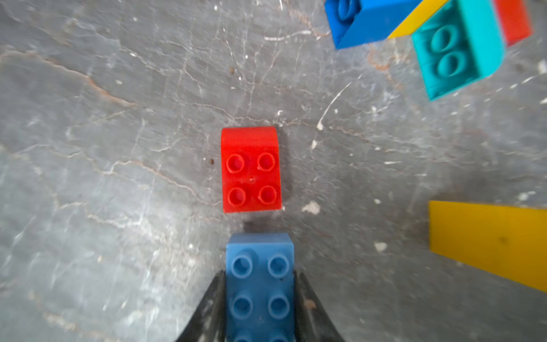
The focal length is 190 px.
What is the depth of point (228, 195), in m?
0.10
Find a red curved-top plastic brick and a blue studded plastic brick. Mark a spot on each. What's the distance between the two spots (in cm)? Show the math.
Red curved-top plastic brick: at (249, 145), depth ≈ 10.1 cm
Blue studded plastic brick: at (259, 254), depth ≈ 8.4 cm
Offset in the image plane ≈ 4.7 cm
Depth offset = 10.1 - 8.4 = 1.7 cm
Total distance = √(offset in the image plane² + depth offset²) = √(4.7² + 1.7²) = 5.0 cm
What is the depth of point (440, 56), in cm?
12.4
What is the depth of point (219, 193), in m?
0.12
